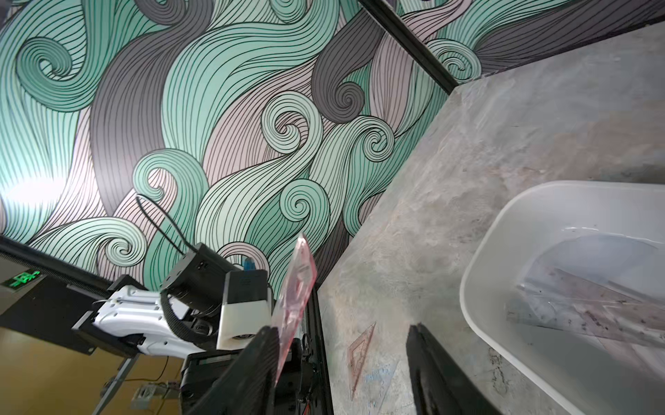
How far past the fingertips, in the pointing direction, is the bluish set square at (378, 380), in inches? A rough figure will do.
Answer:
The bluish set square at (378, 380): 6 inches.
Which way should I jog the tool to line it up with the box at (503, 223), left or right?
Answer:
Pretty sure it's right.
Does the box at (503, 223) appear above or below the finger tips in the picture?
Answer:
The box at (503, 223) appears above the finger tips in the picture.
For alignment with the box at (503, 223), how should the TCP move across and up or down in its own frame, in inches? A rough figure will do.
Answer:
Move 7 inches right and 2 inches down.
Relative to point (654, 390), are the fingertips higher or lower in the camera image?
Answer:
The fingertips are higher in the camera image.
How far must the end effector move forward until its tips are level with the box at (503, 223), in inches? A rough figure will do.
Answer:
That'd be 7 inches.
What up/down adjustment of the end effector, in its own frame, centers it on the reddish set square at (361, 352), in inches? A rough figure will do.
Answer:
You'd move 13 inches down.
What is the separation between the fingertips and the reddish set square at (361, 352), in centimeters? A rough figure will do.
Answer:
41 centimeters away.
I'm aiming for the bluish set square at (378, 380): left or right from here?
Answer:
Right, no doubt.
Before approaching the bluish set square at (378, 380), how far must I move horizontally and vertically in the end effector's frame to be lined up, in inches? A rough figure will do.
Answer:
Move 2 inches right and 12 inches down.
